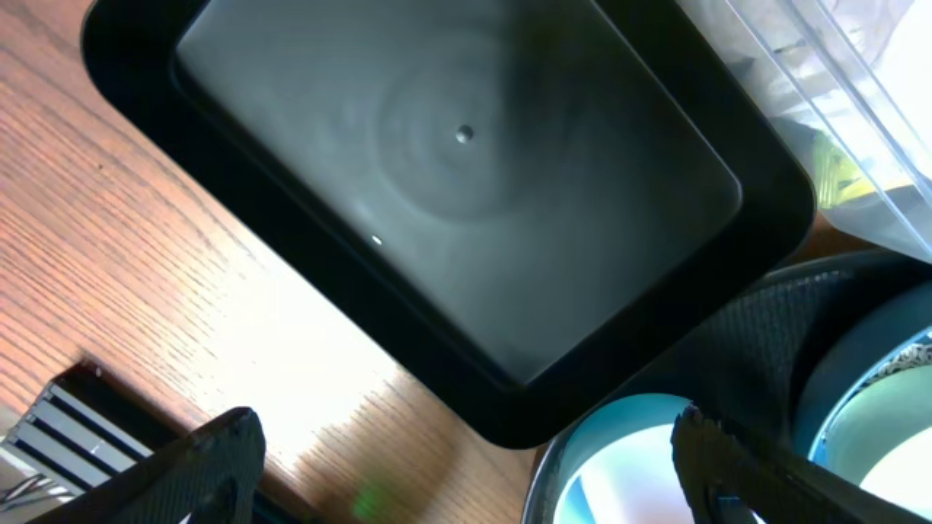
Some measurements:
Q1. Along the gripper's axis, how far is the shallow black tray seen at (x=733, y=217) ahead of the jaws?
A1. 6.1 in or so.

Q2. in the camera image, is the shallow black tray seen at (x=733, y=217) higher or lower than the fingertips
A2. In the camera image, the shallow black tray seen at (x=733, y=217) appears higher than the fingertips.

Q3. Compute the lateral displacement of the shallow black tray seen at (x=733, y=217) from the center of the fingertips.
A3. Probably 5.3 in to the right.

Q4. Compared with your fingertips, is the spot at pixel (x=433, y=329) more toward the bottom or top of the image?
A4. The spot at pixel (x=433, y=329) is nearer the top of the image than the fingertips.

